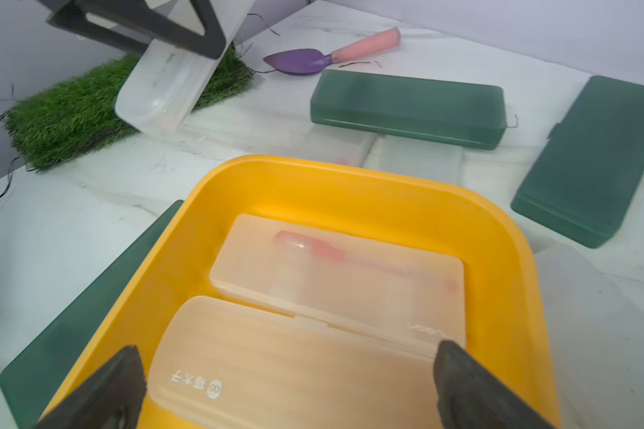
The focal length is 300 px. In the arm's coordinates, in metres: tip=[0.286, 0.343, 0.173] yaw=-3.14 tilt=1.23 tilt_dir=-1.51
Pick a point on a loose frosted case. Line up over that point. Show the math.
Loose frosted case: pixel (414, 156)
Spot straight below the gripper: (317, 428)
Gap right in the picture ≈ 0.117 m
Gap up in the picture ≈ 0.220 m
Picture right, in the arm's axes = (cos(yaw), sin(yaw)) = (cos(-3.14), sin(-3.14)) = (-1.000, -0.002)
Picture up, in the arm's axes = (-sin(yaw), cos(yaw)) = (0.002, -1.000)
Move = gap right · picture right + gap up · picture up = 0.117 · (-1.000, -0.002) + 0.220 · (0.002, -1.000) = (-0.117, -0.220) m
New position = tip + move = (0.286, 0.343) + (-0.117, -0.220) = (0.169, 0.123) m
Length of the move = √((-0.117)² + (-0.220)²) = 0.249 m
Lined up to begin with (within 0.02 m)? 0.249 ≥ 0.02, so no
